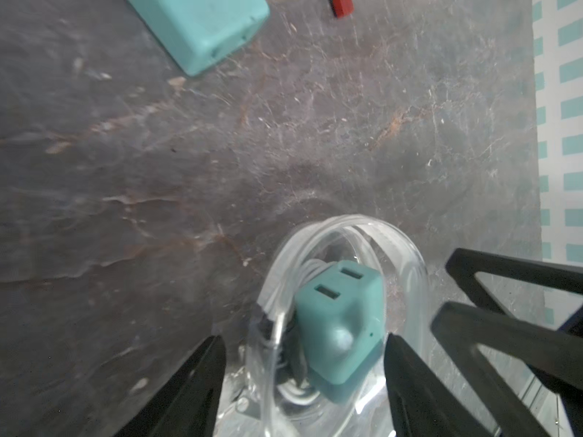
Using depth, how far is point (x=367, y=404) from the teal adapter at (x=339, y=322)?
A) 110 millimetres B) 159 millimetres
A
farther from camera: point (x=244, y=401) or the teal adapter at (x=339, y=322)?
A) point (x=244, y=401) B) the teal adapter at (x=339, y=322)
A
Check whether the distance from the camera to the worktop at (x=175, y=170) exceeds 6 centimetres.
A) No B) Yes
B
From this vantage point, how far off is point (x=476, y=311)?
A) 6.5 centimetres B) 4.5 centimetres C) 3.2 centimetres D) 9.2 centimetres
D
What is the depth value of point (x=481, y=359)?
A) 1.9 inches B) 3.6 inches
B
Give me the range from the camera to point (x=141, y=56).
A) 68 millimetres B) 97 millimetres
B
